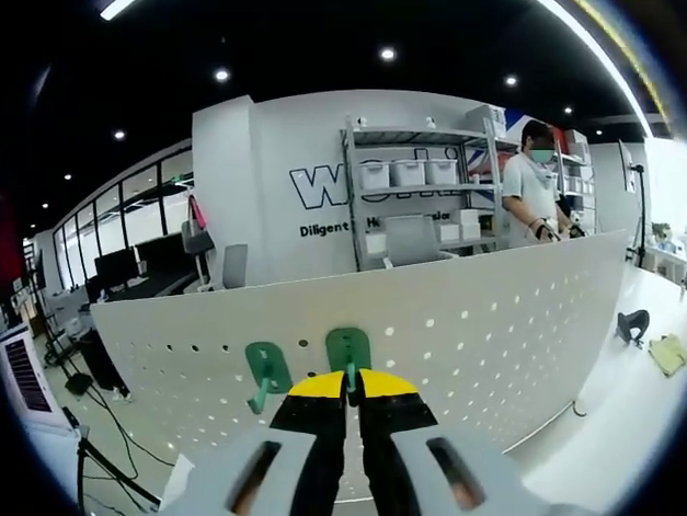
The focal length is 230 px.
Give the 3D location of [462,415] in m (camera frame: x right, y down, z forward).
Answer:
(0.114, 0.150, 0.161)

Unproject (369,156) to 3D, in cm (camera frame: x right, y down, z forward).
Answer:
(28.8, -113.0, 238.5)

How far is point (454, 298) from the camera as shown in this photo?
0.129m

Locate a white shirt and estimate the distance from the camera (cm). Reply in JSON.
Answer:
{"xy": [535, 186], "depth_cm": 102.2}

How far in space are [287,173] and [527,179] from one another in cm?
223.4

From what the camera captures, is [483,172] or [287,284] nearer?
[287,284]

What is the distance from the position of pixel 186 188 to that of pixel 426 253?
126.08 inches

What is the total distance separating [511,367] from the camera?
15.2 centimetres

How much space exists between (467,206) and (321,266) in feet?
6.385

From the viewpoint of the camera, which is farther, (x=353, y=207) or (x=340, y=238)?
(x=340, y=238)

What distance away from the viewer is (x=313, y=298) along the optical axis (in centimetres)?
12.2

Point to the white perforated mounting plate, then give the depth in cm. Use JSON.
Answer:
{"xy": [483, 334], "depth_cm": 13.8}

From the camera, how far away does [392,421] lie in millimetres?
60

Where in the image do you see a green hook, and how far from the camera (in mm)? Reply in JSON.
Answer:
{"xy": [348, 352], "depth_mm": 129}

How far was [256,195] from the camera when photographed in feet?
7.325

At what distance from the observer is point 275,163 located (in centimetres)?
232.2

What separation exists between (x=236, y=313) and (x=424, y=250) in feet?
6.828

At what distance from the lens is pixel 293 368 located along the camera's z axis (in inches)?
5.19

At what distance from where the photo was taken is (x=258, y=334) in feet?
0.409

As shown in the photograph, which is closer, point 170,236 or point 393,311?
point 393,311

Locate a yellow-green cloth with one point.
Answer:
(670, 354)
